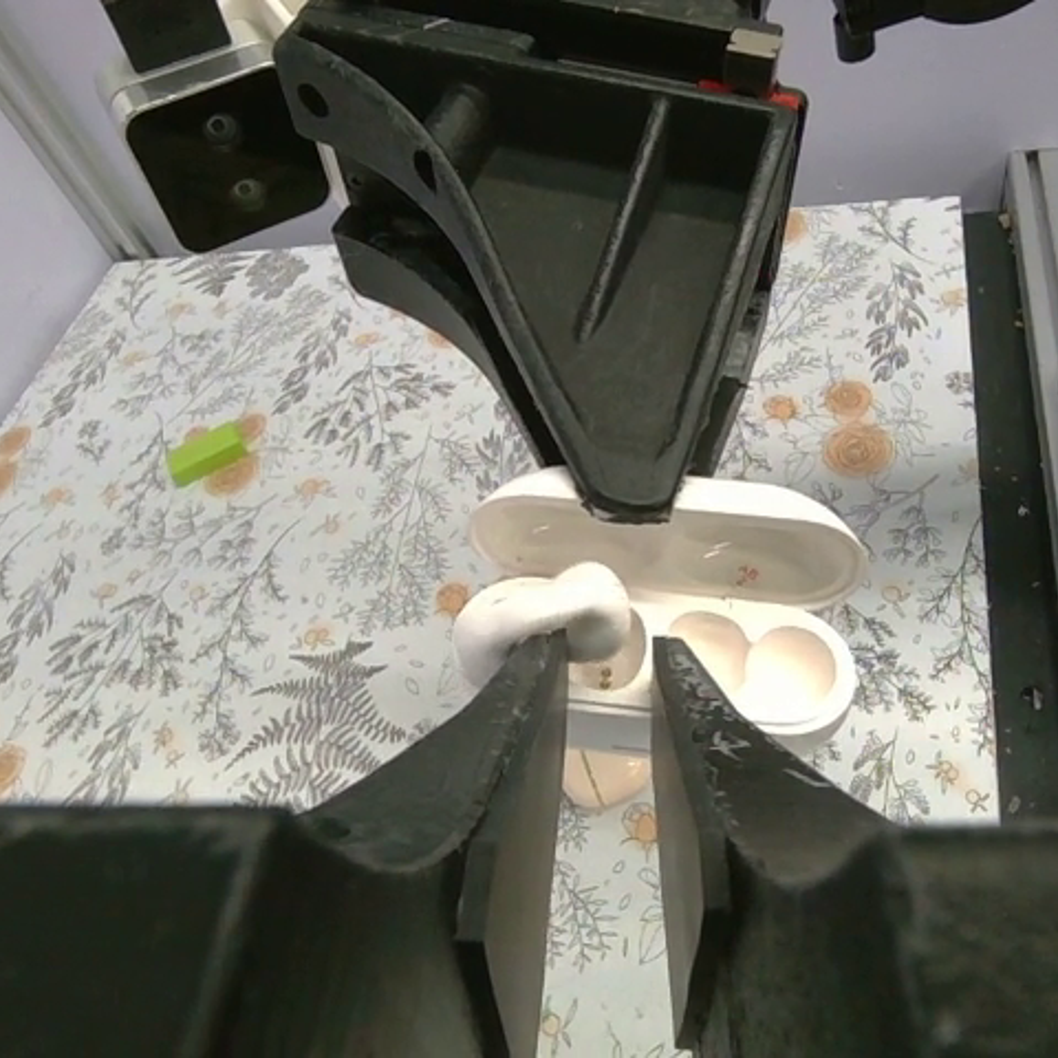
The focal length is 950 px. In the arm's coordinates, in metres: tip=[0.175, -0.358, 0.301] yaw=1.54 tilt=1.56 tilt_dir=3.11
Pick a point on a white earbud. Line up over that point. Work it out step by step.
White earbud: pixel (519, 618)
Spot straight below the gripper: (603, 658)
Offset right in the picture ~ -0.012 m
Offset up in the picture ~ 0.004 m
Picture right, in the arm's axes = (cos(yaw), sin(yaw)) = (cos(1.54), sin(1.54)) = (0.031, 1.000)
Picture up, in the arm's axes = (-sin(yaw), cos(yaw)) = (-1.000, 0.031)
Move = offset right * picture right + offset up * picture up = -0.012 * (0.031, 1.000) + 0.004 * (-1.000, 0.031) = (-0.004, -0.012) m
Target = tip + move = (0.175, -0.358) + (-0.004, -0.012) = (0.171, -0.370) m
Length of the move = sqrt((-0.004)**2 + (-0.012)**2) = 0.013 m
Lined up before the move (within 0.02 m)? 0.013 < 0.02, so yes
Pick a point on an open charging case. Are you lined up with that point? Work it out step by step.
Open charging case: pixel (743, 552)
Spot straight below the gripper: (603, 658)
Offset right in the picture ~ 0.024 m
Offset up in the picture ~ 0.016 m
Picture right, in the arm's axes = (cos(yaw), sin(yaw)) = (cos(1.54), sin(1.54)) = (0.031, 1.000)
Picture up, in the arm's axes = (-sin(yaw), cos(yaw)) = (-1.000, 0.031)
Move = offset right * picture right + offset up * picture up = 0.024 * (0.031, 1.000) + 0.016 * (-1.000, 0.031) = (-0.015, 0.024) m
Target = tip + move = (0.175, -0.358) + (-0.015, 0.024) = (0.160, -0.334) m
Length of the move = sqrt((-0.015)**2 + 0.024**2) = 0.028 m
Lined up (within 0.02 m)? 0.028 >= 0.02, so no
